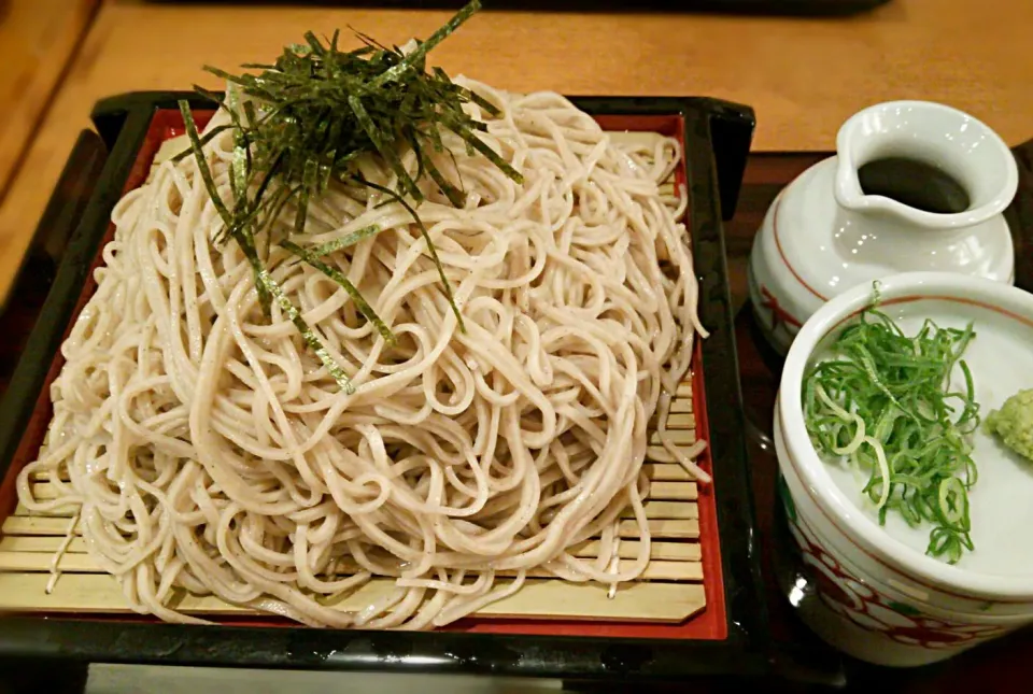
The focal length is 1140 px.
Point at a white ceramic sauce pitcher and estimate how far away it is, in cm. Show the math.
Position in the image: (882, 226)
Edges: (751, 284), (1007, 149)
Apparent span = √((1007 - 751)² + (284 - 149)²) = 289 px
Physical span ≈ 8.2 cm
Distance = focal length · physical span / apparent span = 1140 · 8.2 / 289 = 32.3 cm
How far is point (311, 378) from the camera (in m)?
0.299
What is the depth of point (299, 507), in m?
0.301
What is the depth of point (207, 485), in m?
0.306
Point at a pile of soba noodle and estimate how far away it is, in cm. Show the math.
Position in the image: (422, 408)
Edges: (24, 499), (691, 284)
Apparent span = √((691 - 24)² + (499 - 284)²) = 701 px
Physical span ≈ 18.8 cm
Distance = focal length · physical span / apparent span = 1140 · 18.8 / 701 = 30.6 cm
